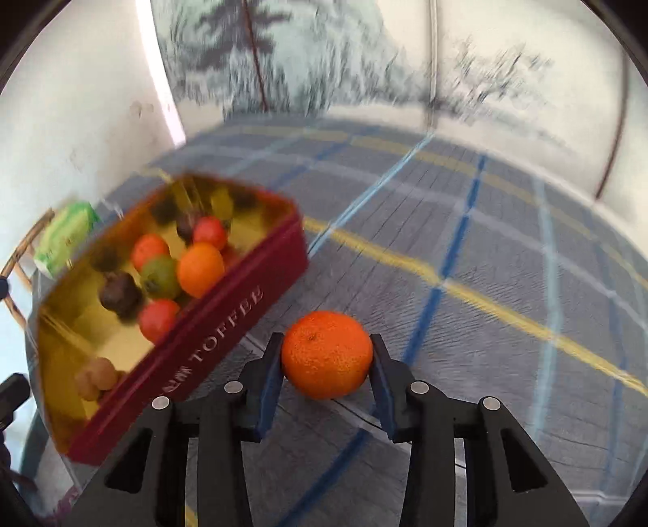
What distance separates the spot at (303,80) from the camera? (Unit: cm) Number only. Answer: 54
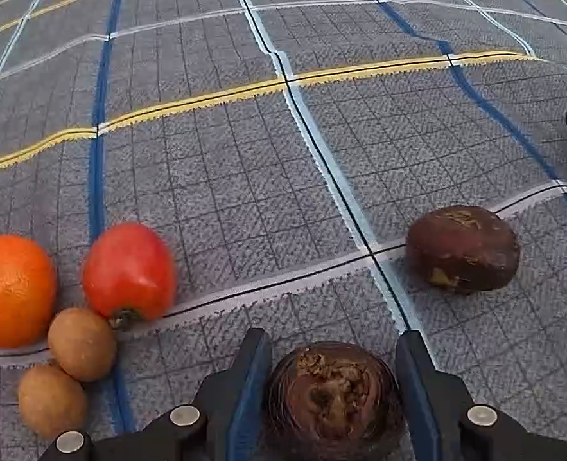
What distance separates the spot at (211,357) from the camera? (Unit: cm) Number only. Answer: 13
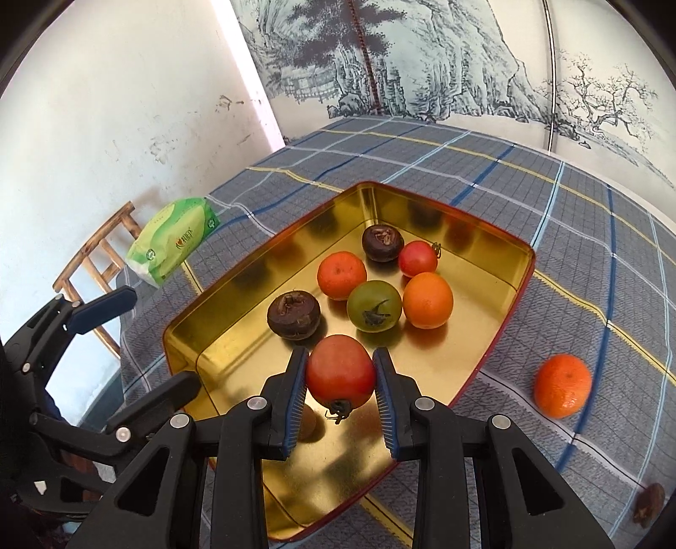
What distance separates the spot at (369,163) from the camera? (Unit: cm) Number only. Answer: 38
